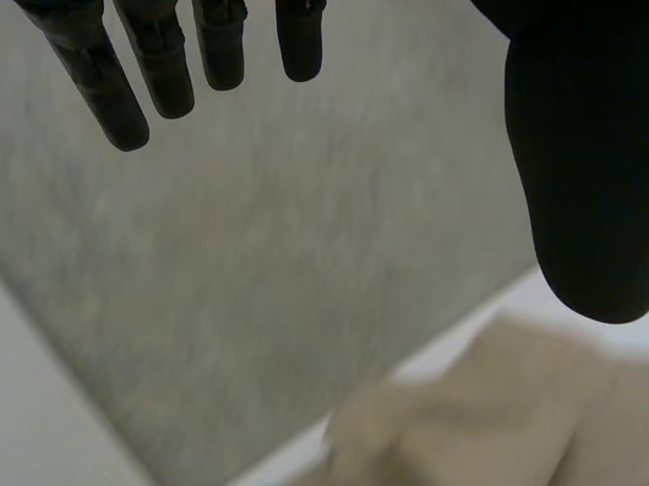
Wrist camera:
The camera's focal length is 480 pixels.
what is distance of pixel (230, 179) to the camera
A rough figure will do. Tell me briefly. Depth: 0.54 meters.
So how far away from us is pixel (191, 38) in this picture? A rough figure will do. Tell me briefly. Roughly 0.52 meters.
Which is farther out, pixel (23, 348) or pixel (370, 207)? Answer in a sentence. Pixel (370, 207) sits farther back.
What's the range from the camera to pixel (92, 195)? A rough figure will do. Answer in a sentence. The depth is 0.51 meters.
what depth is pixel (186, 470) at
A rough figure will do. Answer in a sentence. That's 0.54 meters.
